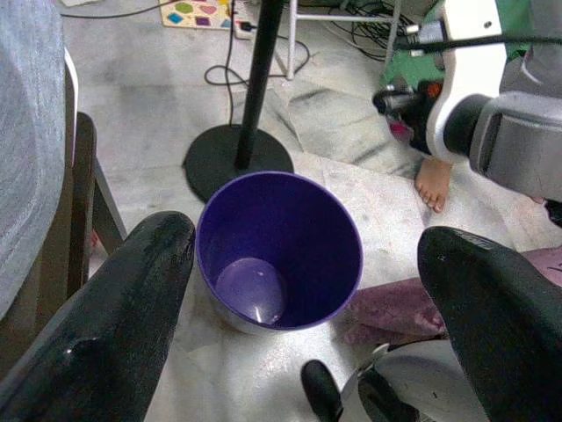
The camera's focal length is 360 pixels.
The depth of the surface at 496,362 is 0.069 metres.
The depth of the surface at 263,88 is 0.752 metres.
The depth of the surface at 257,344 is 0.782 metres.
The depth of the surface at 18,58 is 0.170 metres.
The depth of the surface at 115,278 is 0.066 metres.
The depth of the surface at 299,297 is 0.774 metres.
